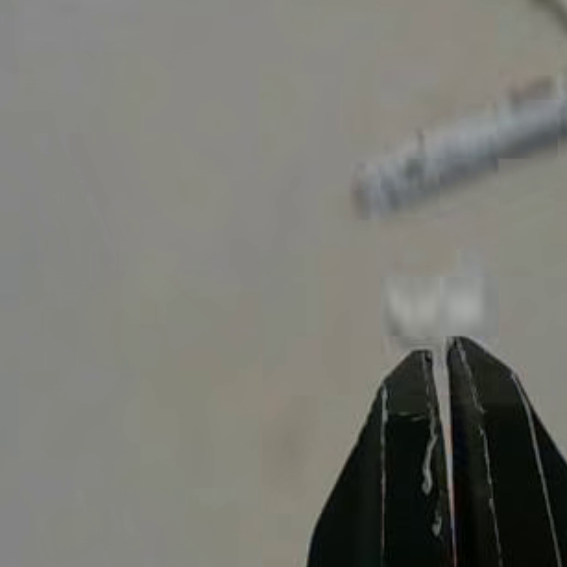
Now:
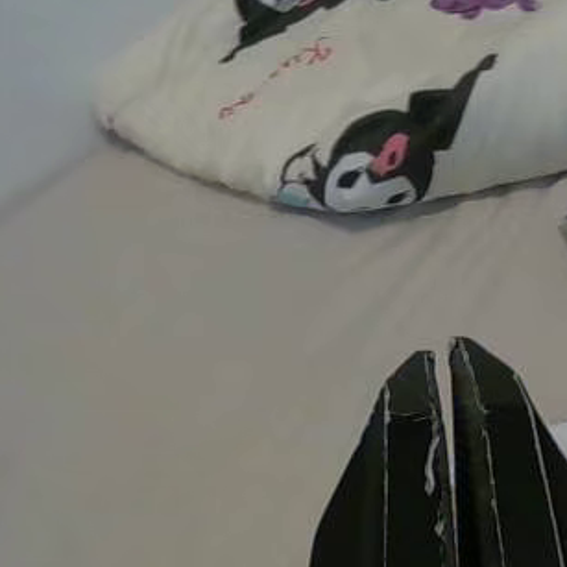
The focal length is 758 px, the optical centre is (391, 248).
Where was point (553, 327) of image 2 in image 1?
[476, 32]
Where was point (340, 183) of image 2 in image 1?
out of view
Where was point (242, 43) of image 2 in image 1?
out of view
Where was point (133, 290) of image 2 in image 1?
[26, 38]
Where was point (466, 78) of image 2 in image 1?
out of view
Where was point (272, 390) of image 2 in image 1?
[172, 120]
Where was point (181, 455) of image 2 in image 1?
[74, 190]
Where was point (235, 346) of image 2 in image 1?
[134, 82]
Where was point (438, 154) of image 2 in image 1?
out of view
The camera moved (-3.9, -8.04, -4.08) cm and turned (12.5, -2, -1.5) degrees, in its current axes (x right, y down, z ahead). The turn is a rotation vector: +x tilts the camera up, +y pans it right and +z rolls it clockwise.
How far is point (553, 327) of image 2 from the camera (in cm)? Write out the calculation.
Match in image 1: (476, 32)
Lens distortion: small
Without the rotation = (476, 32) rotated by (-12.5, 2, 1.5) degrees = (503, 205)
Disparity in y = 205 - 327 = -122 px
Pixels from centre = 205 - 248 = -43 px
Depth = (focal length * move down - pixels from centre * move ahead) / disparity = (758 * (-8.04) - (-43) * (-4.08)) / (-122) = (-6094.32 - 175.44) / (-122) = -6269.76 / (-122) = 51.4 cm
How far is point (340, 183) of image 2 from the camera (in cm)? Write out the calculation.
Match in image 1: out of view, so can't triangulate
Depth ~ 63.9 cm
